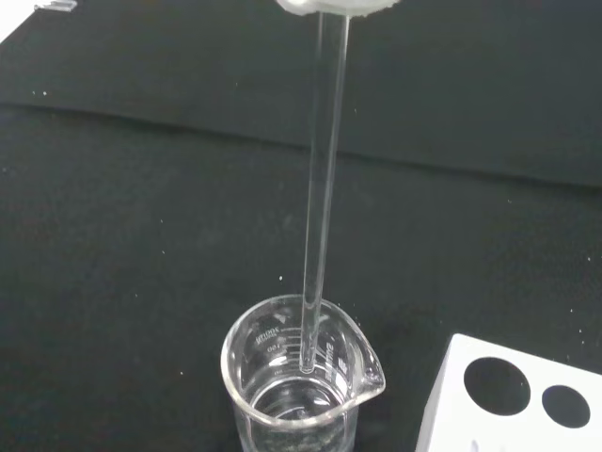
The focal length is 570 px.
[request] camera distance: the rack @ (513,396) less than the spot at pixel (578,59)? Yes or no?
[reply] Yes.
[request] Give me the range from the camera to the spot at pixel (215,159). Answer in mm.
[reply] The distance from the camera to the spot at pixel (215,159) is 498 millimetres.
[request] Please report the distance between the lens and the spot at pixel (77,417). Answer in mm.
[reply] The z-distance from the camera to the spot at pixel (77,417) is 346 millimetres.
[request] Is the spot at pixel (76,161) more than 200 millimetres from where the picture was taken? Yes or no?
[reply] Yes.
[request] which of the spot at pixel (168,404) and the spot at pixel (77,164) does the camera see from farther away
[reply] Out of the spot at pixel (168,404) and the spot at pixel (77,164), the one further from the camera is the spot at pixel (77,164).
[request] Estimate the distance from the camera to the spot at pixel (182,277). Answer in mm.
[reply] Seen from the camera, the spot at pixel (182,277) lies at a depth of 414 millimetres.
